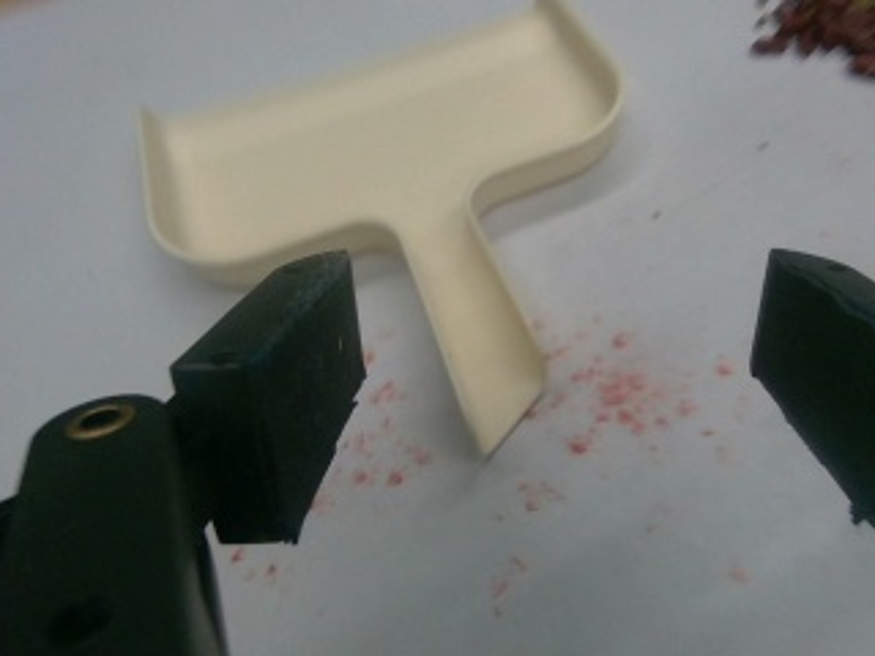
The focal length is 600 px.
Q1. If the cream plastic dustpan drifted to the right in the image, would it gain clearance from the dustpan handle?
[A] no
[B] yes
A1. A

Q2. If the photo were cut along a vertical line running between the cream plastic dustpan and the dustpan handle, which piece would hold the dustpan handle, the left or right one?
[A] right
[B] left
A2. A

